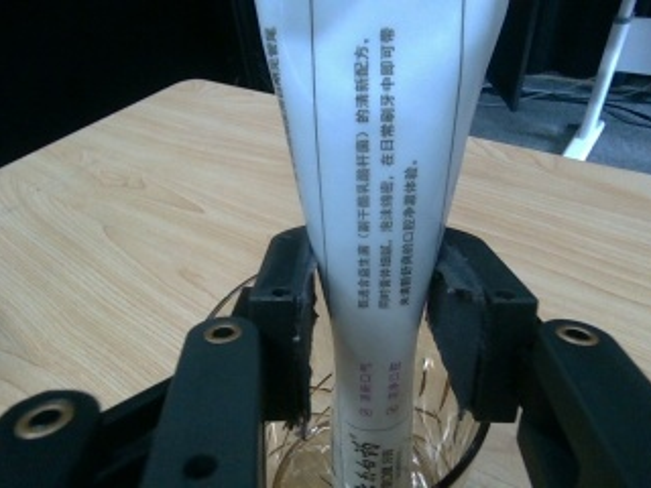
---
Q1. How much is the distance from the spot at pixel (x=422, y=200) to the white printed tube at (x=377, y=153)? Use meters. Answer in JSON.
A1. {"value_m": 0.012}

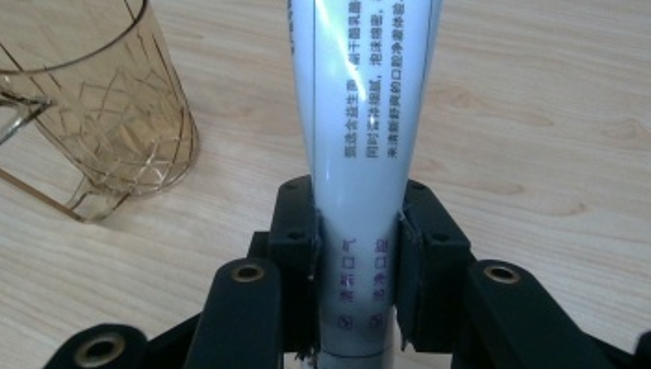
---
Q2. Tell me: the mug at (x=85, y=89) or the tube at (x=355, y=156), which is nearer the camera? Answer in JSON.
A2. {"value": "tube"}

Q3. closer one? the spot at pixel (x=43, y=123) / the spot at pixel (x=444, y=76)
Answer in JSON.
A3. {"value": "spot at pixel (x=43, y=123)"}

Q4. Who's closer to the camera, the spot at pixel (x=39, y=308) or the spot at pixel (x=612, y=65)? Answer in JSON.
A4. {"value": "spot at pixel (x=39, y=308)"}

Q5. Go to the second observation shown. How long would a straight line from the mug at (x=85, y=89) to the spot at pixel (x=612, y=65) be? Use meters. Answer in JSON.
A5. {"value_m": 0.332}

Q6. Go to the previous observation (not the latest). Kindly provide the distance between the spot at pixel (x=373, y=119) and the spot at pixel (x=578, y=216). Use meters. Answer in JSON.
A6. {"value_m": 0.282}

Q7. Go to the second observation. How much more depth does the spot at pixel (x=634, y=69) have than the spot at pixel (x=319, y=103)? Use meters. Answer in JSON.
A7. {"value_m": 0.213}

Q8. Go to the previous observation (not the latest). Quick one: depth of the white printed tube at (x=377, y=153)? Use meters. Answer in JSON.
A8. {"value_m": 0.072}

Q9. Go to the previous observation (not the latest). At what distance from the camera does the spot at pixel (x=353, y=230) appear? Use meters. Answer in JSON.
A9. {"value_m": 0.079}

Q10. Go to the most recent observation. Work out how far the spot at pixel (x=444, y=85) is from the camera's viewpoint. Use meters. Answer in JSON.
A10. {"value_m": 0.284}

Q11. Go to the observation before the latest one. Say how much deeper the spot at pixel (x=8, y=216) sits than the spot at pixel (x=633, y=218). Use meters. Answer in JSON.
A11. {"value_m": 0.070}

